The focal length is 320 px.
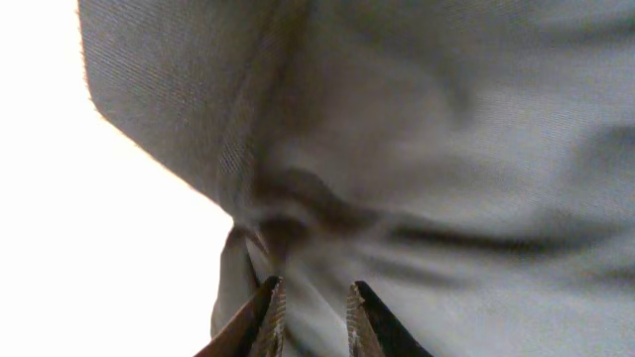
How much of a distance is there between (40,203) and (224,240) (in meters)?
0.087

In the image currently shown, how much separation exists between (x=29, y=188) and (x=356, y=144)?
0.483 feet

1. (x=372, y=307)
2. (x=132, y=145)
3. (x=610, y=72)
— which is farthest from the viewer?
(x=132, y=145)

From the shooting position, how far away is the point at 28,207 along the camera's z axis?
14.8cm

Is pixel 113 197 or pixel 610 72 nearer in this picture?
pixel 610 72

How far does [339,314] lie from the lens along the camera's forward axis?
0.155 meters

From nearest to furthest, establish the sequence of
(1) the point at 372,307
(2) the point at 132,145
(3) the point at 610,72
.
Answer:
1. (1) the point at 372,307
2. (3) the point at 610,72
3. (2) the point at 132,145

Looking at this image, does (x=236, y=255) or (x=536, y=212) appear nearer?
(x=536, y=212)

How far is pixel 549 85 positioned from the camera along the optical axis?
0.352 ft

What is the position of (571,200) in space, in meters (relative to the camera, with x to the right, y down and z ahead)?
(0.096, 0.008, 0.121)

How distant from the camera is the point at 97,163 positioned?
0.135 meters

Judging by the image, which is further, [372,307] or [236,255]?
[236,255]

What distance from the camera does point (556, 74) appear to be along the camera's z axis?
0.106 meters

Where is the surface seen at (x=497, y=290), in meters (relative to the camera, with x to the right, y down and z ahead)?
(0.079, 0.049, 0.142)

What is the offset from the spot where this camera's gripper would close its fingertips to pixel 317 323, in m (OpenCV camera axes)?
(0.000, 0.038, 0.063)

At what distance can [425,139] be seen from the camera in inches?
4.62

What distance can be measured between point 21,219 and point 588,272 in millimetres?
254

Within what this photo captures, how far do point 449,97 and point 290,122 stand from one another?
57 mm

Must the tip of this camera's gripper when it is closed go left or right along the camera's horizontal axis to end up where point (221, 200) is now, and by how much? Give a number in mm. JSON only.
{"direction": "left", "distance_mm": 40}

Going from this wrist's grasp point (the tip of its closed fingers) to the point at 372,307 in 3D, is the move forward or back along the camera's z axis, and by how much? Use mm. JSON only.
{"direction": "back", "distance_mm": 22}

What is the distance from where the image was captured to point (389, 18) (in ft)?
0.325

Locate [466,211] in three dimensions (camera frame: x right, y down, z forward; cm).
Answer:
(5.8, 1.3, 12.6)

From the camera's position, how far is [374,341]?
65 millimetres

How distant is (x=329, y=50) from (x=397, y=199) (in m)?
0.062

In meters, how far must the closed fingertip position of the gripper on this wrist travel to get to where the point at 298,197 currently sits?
0.045

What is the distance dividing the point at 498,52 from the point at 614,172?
6.5 cm

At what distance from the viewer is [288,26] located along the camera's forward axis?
0.104 meters
